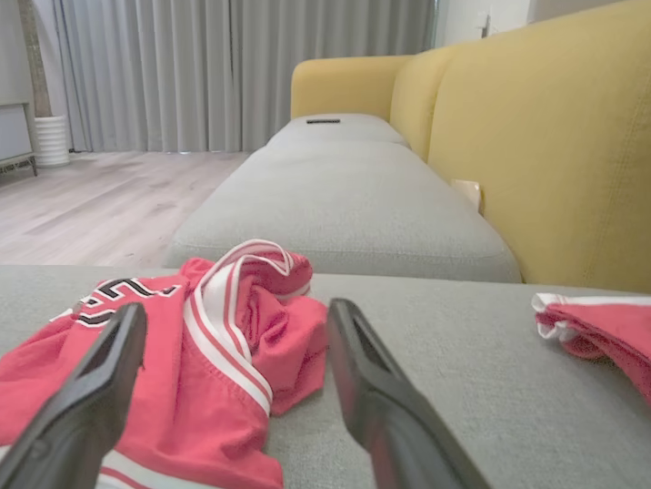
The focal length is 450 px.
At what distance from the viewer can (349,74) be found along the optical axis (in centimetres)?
291.5

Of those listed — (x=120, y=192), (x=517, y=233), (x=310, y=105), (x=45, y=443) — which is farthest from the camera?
(x=310, y=105)

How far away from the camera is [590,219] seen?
0.645m

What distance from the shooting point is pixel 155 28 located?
3654 mm

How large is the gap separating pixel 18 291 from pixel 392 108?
2.541 meters

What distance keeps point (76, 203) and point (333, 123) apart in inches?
54.55

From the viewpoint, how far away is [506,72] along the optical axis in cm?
98.2

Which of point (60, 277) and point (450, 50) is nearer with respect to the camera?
point (60, 277)

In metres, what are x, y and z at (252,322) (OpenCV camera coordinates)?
(-0.048, 0.051, 0.289)

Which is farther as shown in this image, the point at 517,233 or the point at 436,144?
the point at 436,144

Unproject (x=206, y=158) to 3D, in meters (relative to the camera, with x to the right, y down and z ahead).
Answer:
(-0.974, -0.711, 3.644)

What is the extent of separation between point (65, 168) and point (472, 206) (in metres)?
3.162

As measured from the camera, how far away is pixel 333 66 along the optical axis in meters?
2.938

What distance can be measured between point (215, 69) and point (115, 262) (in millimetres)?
2760

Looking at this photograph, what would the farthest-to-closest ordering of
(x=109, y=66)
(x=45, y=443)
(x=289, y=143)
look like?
(x=109, y=66), (x=289, y=143), (x=45, y=443)

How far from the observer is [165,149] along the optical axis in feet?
13.083

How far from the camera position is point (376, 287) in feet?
1.555

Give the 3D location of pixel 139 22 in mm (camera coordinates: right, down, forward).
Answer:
(-1542, -1869, 3638)

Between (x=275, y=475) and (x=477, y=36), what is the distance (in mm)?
2603

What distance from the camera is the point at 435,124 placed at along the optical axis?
1.624 m

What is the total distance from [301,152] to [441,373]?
1072mm

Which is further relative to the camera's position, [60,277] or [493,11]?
[493,11]

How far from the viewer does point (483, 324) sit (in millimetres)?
406
